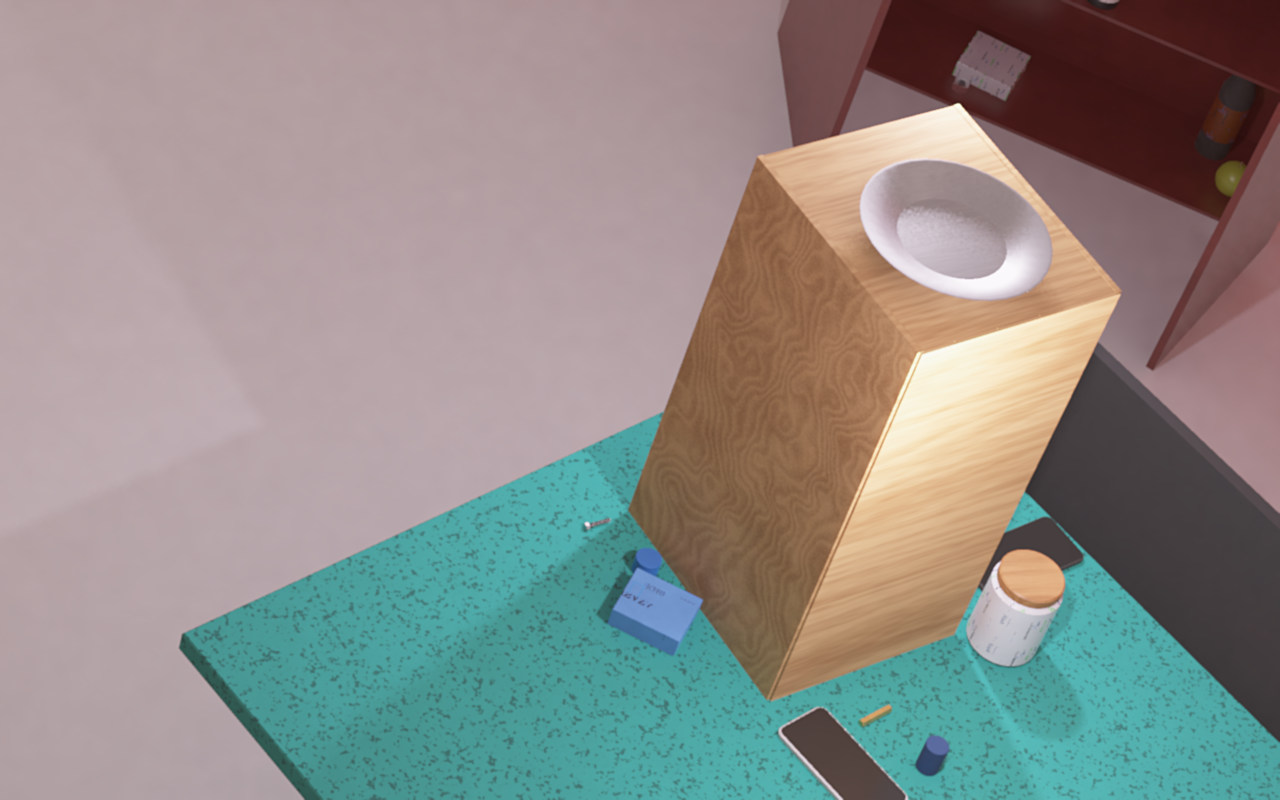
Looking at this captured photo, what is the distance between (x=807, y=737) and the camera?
151.02 inches

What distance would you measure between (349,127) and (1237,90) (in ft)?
5.01

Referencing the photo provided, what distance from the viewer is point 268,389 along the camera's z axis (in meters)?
4.90

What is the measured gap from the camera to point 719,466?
12.564 ft

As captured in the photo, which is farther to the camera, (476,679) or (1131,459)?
(1131,459)

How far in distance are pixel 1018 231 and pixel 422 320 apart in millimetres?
1635

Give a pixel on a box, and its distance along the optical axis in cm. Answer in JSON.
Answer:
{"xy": [655, 612], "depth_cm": 388.2}

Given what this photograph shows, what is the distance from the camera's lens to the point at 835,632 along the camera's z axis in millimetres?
3831

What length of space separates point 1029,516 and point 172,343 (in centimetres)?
140.1

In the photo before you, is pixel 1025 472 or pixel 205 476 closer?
pixel 1025 472

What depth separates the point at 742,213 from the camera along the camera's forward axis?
3665 mm

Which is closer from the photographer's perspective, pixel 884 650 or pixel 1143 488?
pixel 884 650

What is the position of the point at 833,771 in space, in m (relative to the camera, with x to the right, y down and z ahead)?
(0.220, 0.422, 3.811)

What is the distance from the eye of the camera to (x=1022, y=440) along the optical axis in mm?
3734

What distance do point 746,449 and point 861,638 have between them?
279 mm

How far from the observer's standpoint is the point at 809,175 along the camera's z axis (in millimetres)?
3615

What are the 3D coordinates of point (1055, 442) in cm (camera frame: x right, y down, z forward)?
(53.5, 5.5, 432.8)

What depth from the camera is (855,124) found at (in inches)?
222.43
